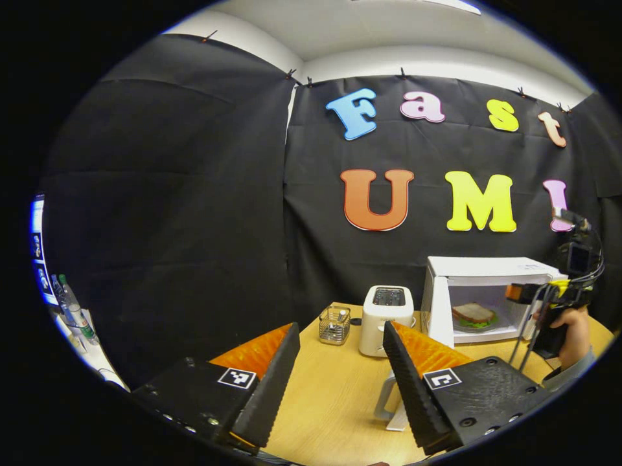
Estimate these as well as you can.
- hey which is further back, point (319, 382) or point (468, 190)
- point (468, 190)
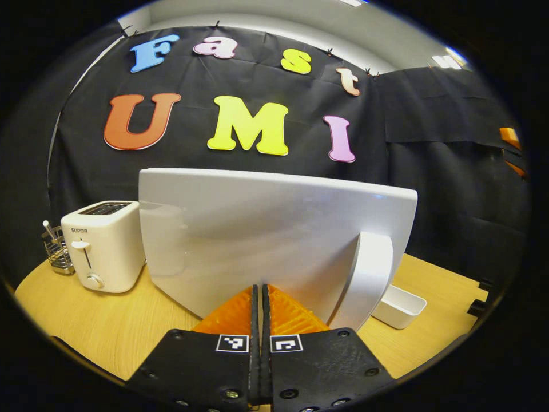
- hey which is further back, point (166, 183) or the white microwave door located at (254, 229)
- point (166, 183)
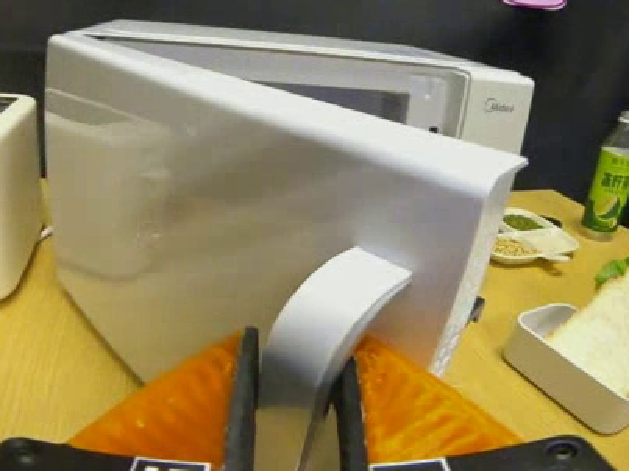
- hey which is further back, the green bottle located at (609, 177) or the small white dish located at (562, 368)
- the green bottle
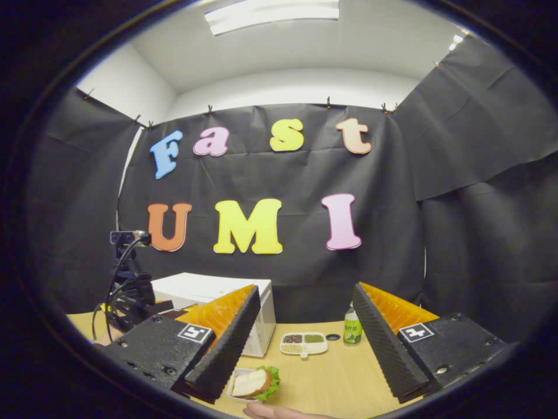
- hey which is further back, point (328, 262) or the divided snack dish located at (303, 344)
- point (328, 262)
